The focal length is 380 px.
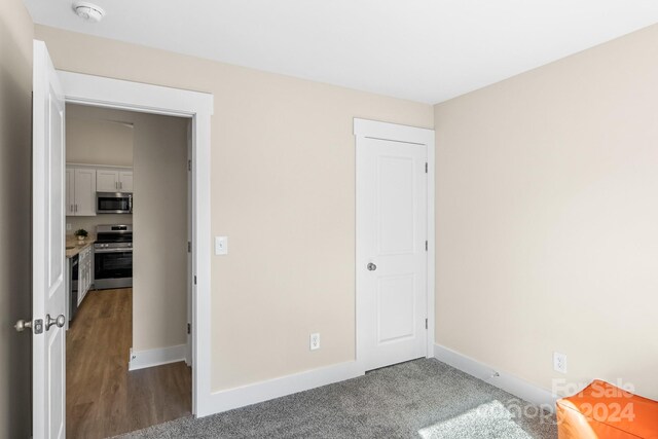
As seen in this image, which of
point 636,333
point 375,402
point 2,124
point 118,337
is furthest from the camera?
point 118,337

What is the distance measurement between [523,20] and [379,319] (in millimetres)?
2402

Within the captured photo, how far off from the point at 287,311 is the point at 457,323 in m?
1.53

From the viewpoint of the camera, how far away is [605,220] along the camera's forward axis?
2.30 metres

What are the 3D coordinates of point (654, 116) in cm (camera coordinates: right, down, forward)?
(178, -56, 208)

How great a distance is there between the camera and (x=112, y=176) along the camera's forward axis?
6.82 meters

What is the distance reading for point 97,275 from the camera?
6441 millimetres

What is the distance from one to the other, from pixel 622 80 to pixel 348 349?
102 inches

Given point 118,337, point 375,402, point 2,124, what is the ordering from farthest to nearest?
point 118,337 > point 375,402 > point 2,124

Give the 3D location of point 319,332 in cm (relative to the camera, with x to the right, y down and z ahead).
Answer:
(-8, 89, 300)

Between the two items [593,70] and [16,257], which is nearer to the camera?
[16,257]

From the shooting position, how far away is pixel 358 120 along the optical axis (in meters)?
3.15

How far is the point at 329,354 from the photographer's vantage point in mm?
3051

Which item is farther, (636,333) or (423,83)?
(423,83)

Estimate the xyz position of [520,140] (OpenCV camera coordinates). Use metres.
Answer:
(1.41, -0.58, 2.80)

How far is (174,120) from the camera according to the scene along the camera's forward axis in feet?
11.5

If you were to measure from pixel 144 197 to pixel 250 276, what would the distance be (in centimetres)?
144

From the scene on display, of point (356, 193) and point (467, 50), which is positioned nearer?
point (467, 50)

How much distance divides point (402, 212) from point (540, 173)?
3.76 feet

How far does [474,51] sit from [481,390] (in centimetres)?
242

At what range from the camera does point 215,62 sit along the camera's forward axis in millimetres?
2586

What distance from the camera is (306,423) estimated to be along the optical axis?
2457 millimetres

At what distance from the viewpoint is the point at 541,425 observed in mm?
2408
